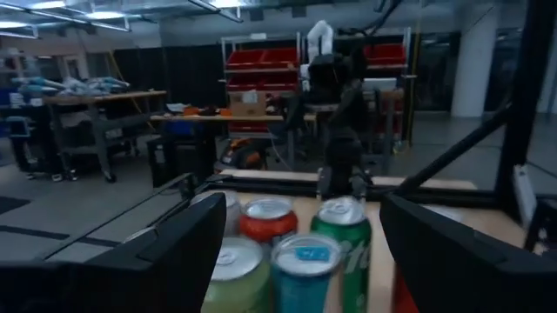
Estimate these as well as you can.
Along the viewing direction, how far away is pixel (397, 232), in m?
~0.094 metres
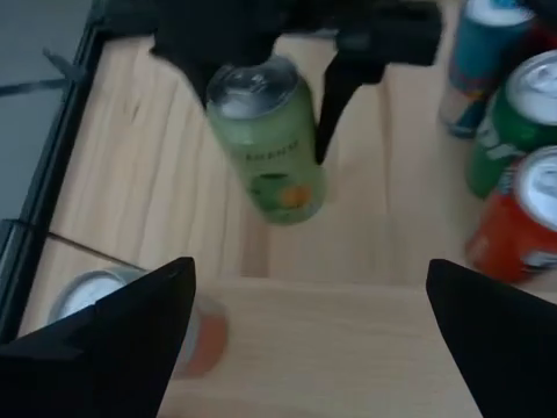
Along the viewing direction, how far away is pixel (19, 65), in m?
~1.999 metres
